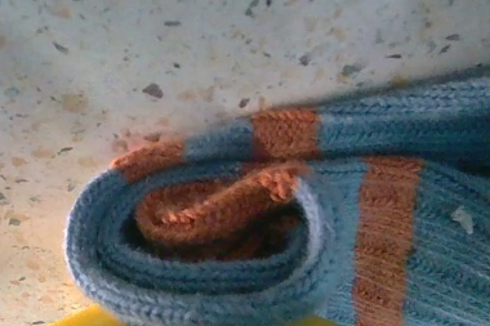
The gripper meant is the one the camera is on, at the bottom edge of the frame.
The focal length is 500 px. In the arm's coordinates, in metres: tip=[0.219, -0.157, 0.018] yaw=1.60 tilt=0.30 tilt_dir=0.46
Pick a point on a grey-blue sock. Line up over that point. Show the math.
Grey-blue sock: pixel (448, 209)
Where the gripper would land: (196, 315)
Offset right in the picture ≈ 0.041 m
Offset up in the picture ≈ 0.024 m
Picture right, in the arm's axes = (cos(yaw), sin(yaw)) = (cos(1.60), sin(1.60)) = (-0.029, 1.000)
Picture up, in the arm's axes = (-sin(yaw), cos(yaw)) = (-1.000, -0.029)
Move = offset right · picture right + offset up · picture up = 0.041 · (-0.029, 1.000) + 0.024 · (-1.000, -0.029) = (-0.025, 0.040) m
Target = tip + move = (0.219, -0.157) + (-0.025, 0.040) = (0.194, -0.117) m
Length of the move = √((-0.025)² + 0.040²) = 0.047 m
Already lined up (within 0.02 m)? 0.047 ≥ 0.02, so no
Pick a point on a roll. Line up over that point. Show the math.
Roll: pixel (203, 248)
Where the gripper would land: (196, 315)
Offset right in the picture ≈ 0.002 m
Offset up in the picture ≈ 0.022 m
Picture right, in the arm's axes = (cos(yaw), sin(yaw)) = (cos(1.60), sin(1.60)) = (-0.029, 1.000)
Picture up, in the arm's axes = (-sin(yaw), cos(yaw)) = (-1.000, -0.029)
Move = offset right · picture right + offset up · picture up = 0.002 · (-0.029, 1.000) + 0.022 · (-1.000, -0.029) = (-0.022, 0.001) m
Target = tip + move = (0.219, -0.157) + (-0.022, 0.001) = (0.197, -0.156) m
Length of the move = √((-0.022)² + 0.001²) = 0.022 m
Already lined up (within 0.02 m)? 0.022 ≥ 0.02, so no
